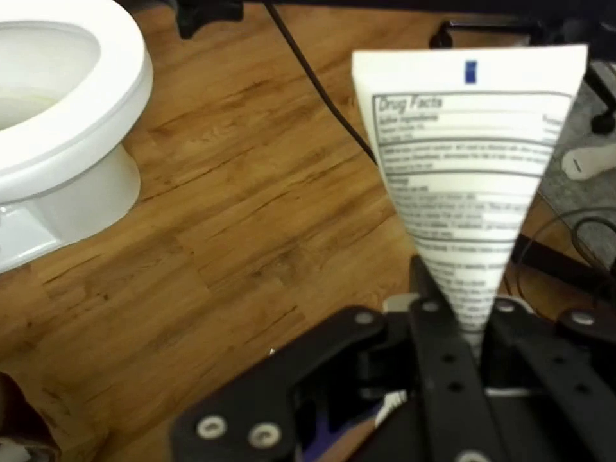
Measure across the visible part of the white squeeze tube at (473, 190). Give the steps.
Real span: about 7.8 cm
Edges: (469, 49), (478, 349)
Apparent span = sqrt((478 - 469)^2 + (349 - 49)^2) = 300 px
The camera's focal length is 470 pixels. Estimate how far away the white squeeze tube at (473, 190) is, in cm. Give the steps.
Depth = focal length * real span / apparent span = 470 * 7.8 / 300 = 12.2 cm
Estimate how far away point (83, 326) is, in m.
1.059
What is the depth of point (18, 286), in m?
1.062
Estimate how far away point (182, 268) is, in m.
1.162
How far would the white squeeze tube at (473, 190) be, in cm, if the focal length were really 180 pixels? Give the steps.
Depth = focal length * real span / apparent span = 180 * 7.8 / 300 = 4.7 cm
